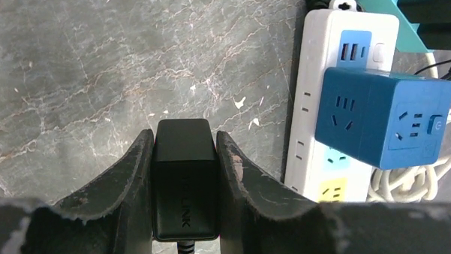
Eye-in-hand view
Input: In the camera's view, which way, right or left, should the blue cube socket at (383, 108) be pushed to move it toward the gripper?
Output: left
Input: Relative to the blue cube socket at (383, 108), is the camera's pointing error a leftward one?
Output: yes
